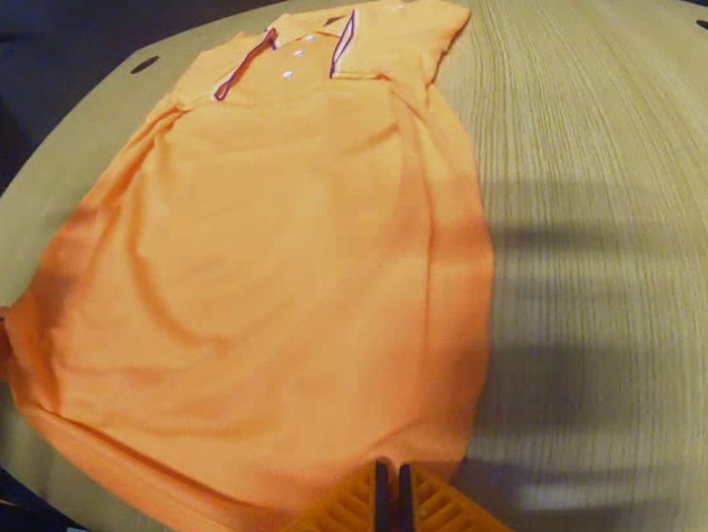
1. Please identify which of pixel 694,332 and pixel 403,173 is nearest the camera. Tell me briefly.
Comparing pixel 694,332 with pixel 403,173, the nearer to the camera is pixel 694,332.
2. In this picture, how far from the camera is pixel 240,315? A rough figure will do. Tell me briefly.
Along the camera's viewing axis, pixel 240,315 is 8 in out.
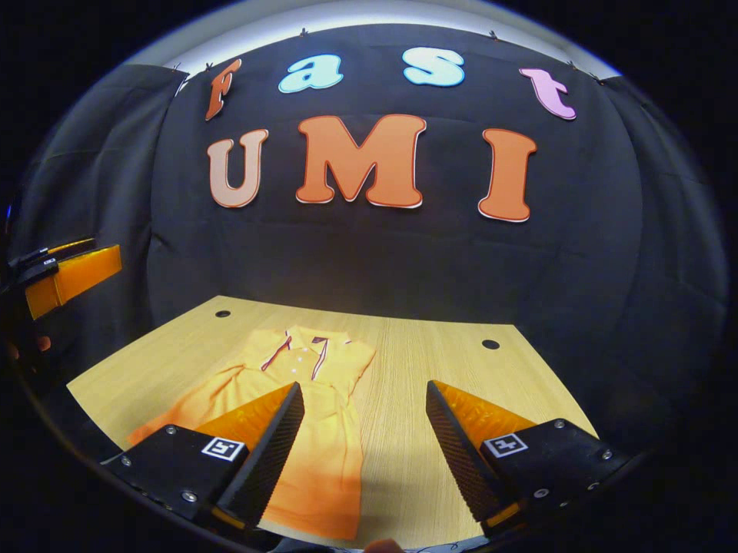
3. Please identify which of pixel 433,181 and pixel 372,402 is nearest the camera. Tell me briefly.
Comparing pixel 433,181 with pixel 372,402, the nearer to the camera is pixel 372,402.
4. In this picture, how far from the camera is pixel 419,259? A rough figure will do. Tell me briefly.
Along the camera's viewing axis, pixel 419,259 is 27 in out.
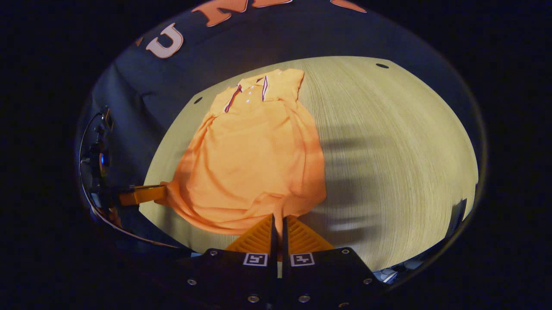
5. Please identify which of pixel 334,217 and pixel 265,127 is nearest the camera. Tell me briefly.
Comparing pixel 334,217 with pixel 265,127, the nearer to the camera is pixel 334,217.
6. In this picture, how far from the camera is pixel 328,248? A rough figure will do. Tell me briefly.
Along the camera's viewing axis, pixel 328,248 is 3 in out.
